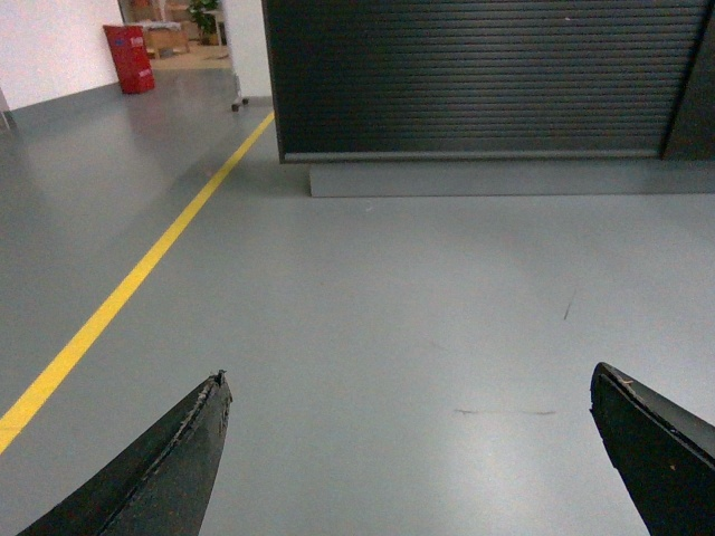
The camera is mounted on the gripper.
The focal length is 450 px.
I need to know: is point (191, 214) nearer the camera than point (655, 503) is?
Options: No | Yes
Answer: No
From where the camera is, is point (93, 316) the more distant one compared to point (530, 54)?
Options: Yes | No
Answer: No
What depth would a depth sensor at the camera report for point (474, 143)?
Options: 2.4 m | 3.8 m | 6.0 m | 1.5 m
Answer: 1.5 m
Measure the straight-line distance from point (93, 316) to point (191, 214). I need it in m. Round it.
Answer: 0.6 m
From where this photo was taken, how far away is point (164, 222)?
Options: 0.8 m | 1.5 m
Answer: 1.5 m
